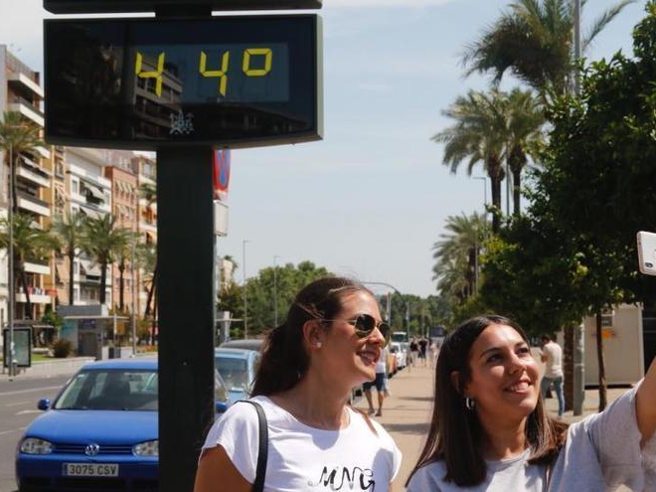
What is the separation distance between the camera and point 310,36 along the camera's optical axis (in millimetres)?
5865

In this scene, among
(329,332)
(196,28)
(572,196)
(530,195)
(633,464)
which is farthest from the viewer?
(530,195)

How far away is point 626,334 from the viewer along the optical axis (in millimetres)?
37299

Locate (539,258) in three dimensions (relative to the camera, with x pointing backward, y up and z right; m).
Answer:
(-28.32, -0.27, 4.40)

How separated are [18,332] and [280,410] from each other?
2238 inches

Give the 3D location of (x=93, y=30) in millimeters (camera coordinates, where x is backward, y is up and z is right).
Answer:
(-5874, 928, -1006)

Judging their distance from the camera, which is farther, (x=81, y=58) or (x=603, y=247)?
(x=603, y=247)

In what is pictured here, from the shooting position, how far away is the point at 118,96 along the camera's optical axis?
5.87 m

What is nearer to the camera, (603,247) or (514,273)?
(603,247)

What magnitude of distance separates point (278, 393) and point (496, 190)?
151 feet

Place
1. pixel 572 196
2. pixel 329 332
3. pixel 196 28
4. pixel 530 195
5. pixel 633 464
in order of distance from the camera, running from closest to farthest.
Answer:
pixel 633 464 < pixel 329 332 < pixel 196 28 < pixel 572 196 < pixel 530 195

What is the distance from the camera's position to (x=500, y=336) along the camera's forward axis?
11.5ft

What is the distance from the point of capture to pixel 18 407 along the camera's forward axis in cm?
3177

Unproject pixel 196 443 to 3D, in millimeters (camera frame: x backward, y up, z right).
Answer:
(-5686, -825, -549)

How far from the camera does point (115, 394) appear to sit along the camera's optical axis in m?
12.9

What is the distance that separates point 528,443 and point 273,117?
2722 mm

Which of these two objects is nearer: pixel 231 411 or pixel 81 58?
pixel 231 411

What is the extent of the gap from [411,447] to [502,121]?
2710cm

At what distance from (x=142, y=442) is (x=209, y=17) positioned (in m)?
6.48

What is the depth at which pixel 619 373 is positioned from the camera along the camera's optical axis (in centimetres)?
3740

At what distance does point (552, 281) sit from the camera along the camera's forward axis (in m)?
27.6

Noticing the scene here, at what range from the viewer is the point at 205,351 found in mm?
5674

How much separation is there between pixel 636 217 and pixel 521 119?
30.0 meters
